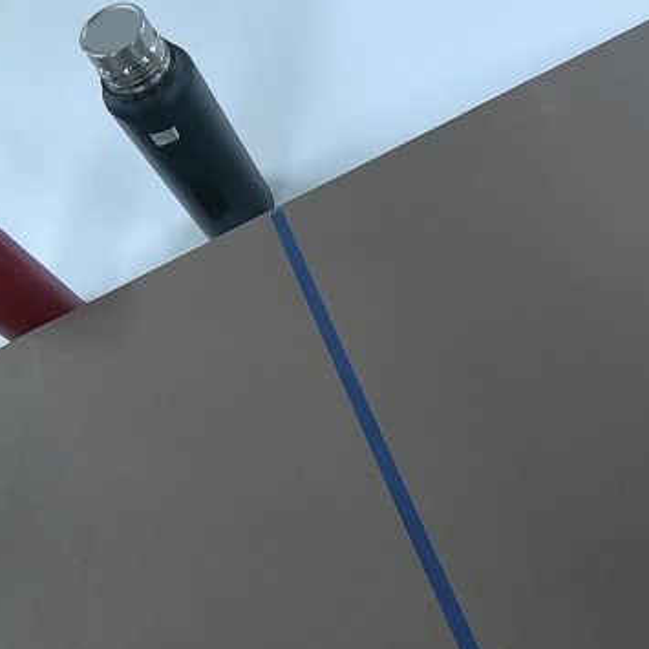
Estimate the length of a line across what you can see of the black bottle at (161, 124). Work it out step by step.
Physical size ≈ 6.5 cm
Edges: (133, 141), (210, 95)
Size in the image = √((210 - 133)² + (141 - 95)²) = 90 px
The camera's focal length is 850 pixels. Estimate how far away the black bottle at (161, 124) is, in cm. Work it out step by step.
Depth = focal length × physical size / size in the image = 850 × 6.5 / 90 = 61.4 cm
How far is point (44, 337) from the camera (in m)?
0.62
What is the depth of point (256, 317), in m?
0.59
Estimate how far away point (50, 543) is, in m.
0.55
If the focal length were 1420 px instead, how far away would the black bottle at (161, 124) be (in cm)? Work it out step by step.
Depth = focal length × physical size / size in the image = 1420 × 6.5 / 90 = 102.6 cm
